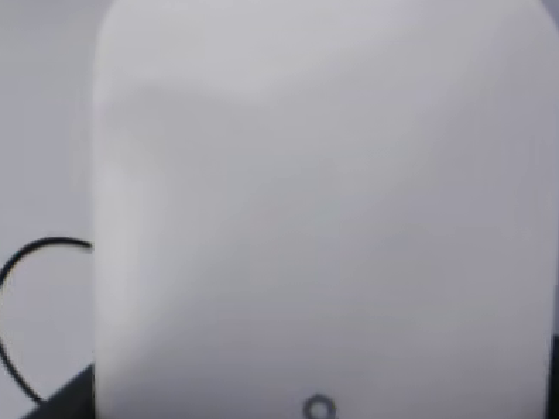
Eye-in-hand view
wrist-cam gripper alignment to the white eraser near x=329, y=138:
Left: 0.1 cm, then up: 4.7 cm.
